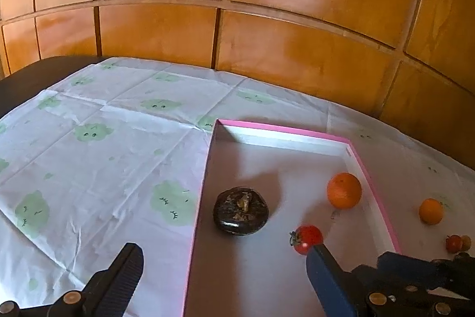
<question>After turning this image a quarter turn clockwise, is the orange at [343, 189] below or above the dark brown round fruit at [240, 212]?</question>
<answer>below</answer>
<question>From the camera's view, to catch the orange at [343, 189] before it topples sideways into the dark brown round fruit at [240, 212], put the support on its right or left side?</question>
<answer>left</answer>
